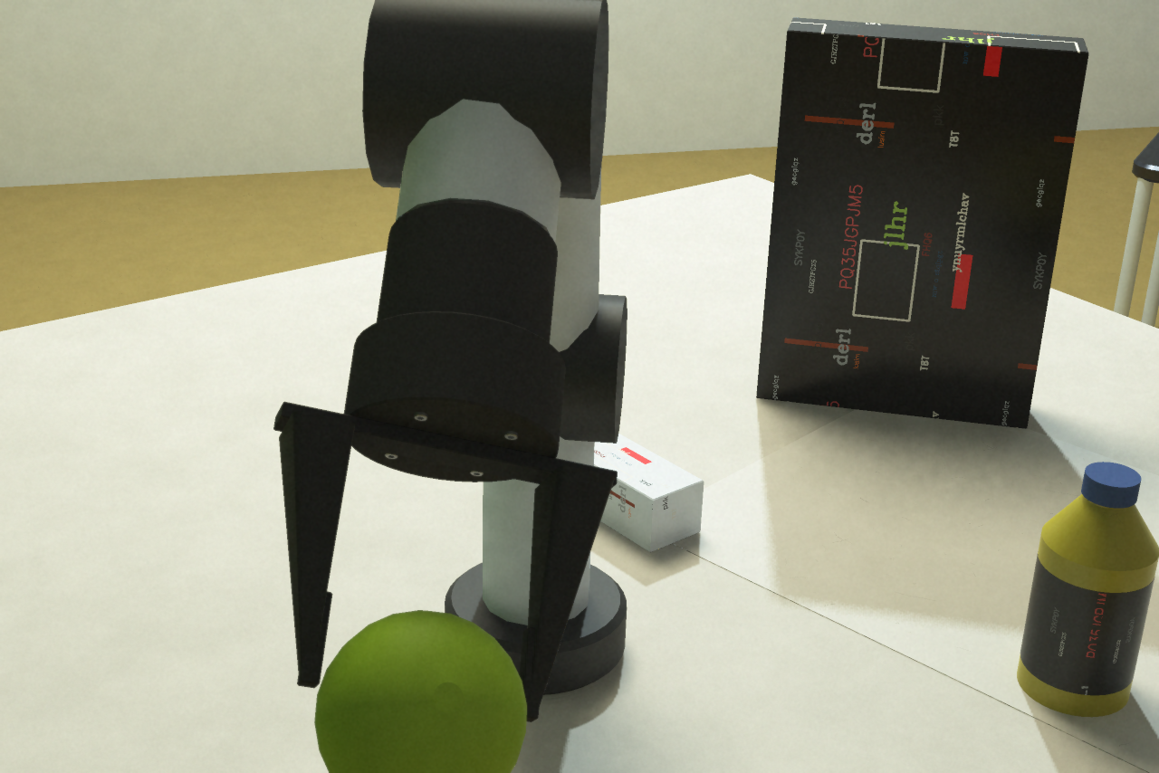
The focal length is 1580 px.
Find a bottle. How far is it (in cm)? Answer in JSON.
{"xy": [1089, 597], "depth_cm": 87.3}
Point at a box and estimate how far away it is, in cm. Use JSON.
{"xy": [916, 217], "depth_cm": 119.3}
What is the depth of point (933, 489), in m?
1.149
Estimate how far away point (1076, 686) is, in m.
0.897
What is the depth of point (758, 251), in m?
1.602
